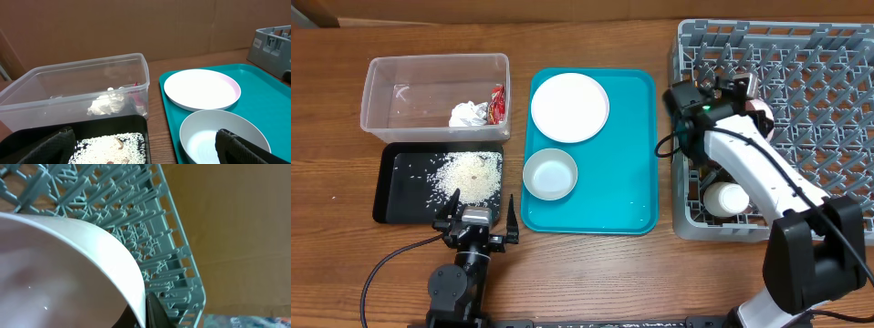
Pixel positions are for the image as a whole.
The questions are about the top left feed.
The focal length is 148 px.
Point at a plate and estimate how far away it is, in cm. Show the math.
Location: (199, 89)
Endpoints: (165, 92), (239, 87)
Span in pixels = sqrt((239 - 165)^2 + (92 - 87)^2) = 74 px
True span: about 18.0 cm
Depth = focal length * true span / span in pixels = 148 * 18.0 / 74 = 36.0 cm
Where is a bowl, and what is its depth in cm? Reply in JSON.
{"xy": [205, 132], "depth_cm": 27.2}
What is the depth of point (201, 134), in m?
0.270
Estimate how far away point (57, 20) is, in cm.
51.5
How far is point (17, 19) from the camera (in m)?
0.509
